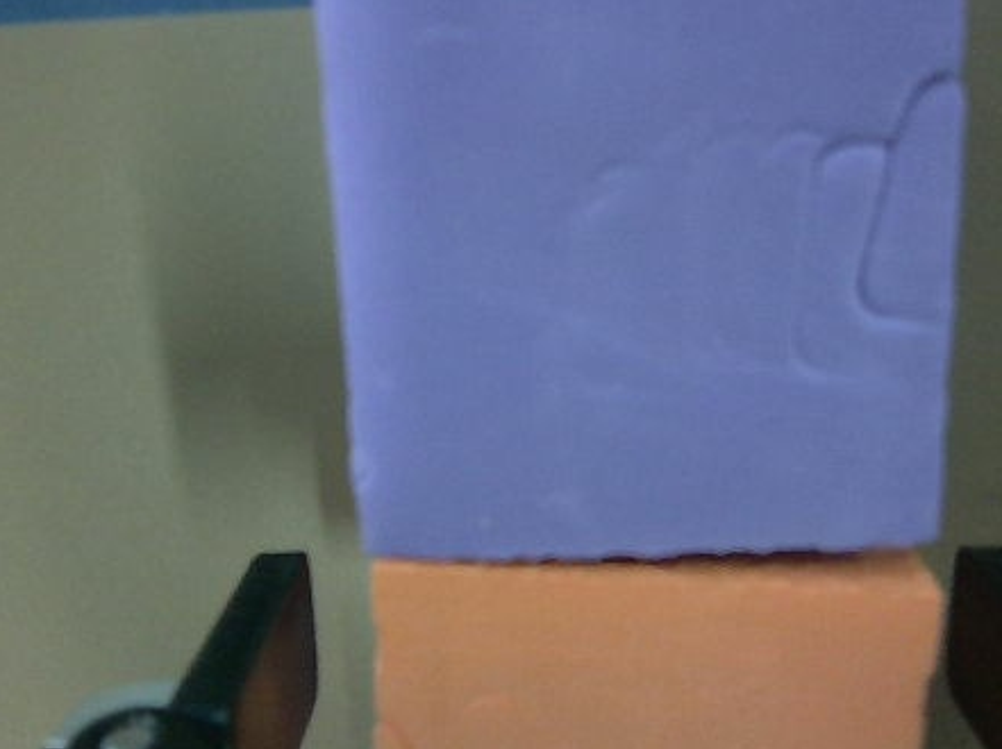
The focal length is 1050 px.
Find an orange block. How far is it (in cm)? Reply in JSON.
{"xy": [680, 713], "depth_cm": 12.7}
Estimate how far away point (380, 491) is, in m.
0.123
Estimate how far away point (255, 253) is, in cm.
17.3
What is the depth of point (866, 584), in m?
0.124
